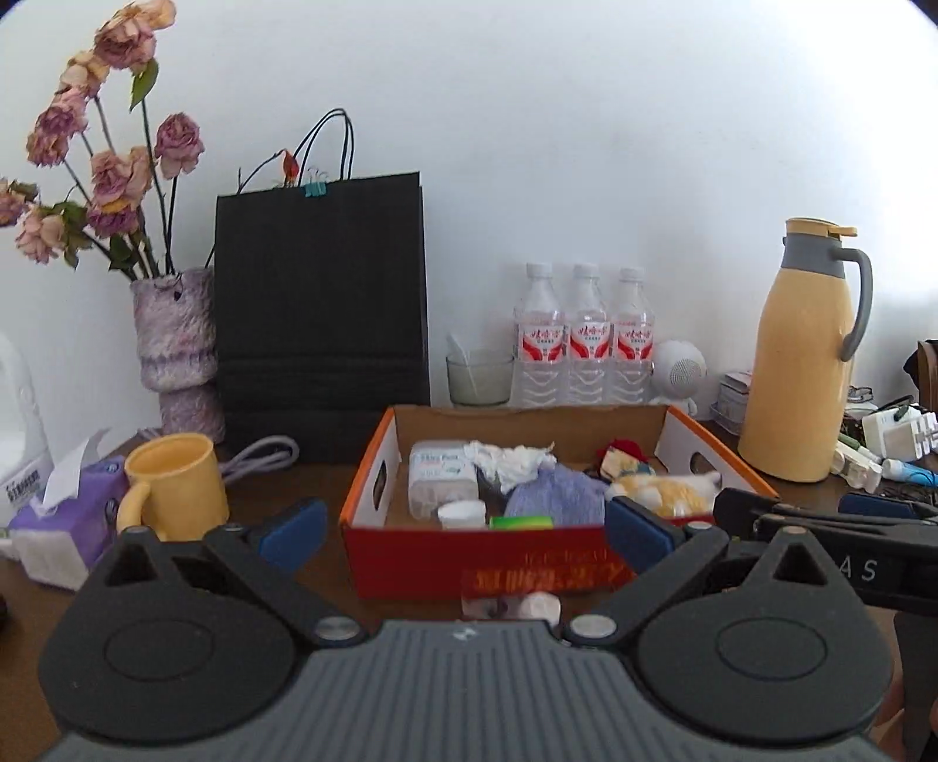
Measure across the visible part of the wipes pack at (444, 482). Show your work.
Actual span ≈ 6.2 cm
Opposite edges: (408, 482), (476, 482)
Span in pixels = 476 - 408 = 68 px
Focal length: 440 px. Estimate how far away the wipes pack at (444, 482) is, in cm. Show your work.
Distance from the camera = focal length · actual span / span in pixels = 440 · 6.2 / 68 = 40.1 cm
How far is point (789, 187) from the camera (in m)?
0.522
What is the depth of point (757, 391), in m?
0.464
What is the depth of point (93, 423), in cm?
60.2
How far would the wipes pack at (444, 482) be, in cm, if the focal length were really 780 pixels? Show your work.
Distance from the camera = focal length · actual span / span in pixels = 780 · 6.2 / 68 = 71.1 cm
